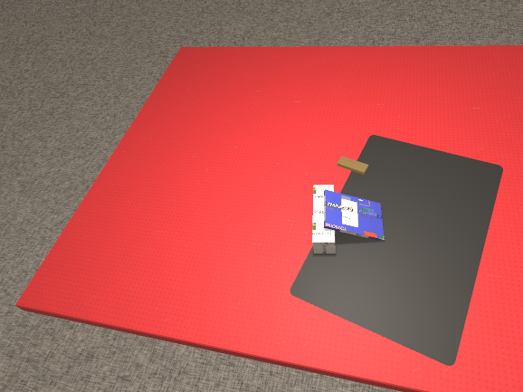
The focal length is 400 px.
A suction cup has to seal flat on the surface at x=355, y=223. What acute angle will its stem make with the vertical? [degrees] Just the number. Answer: 26
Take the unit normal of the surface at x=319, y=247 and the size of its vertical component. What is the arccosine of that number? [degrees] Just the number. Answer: 90
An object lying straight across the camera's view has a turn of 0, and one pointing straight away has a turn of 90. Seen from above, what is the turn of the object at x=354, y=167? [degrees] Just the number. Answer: 33
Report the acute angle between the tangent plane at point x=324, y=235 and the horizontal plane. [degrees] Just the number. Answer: 0
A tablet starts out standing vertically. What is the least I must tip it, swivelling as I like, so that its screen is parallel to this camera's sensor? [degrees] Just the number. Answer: 52
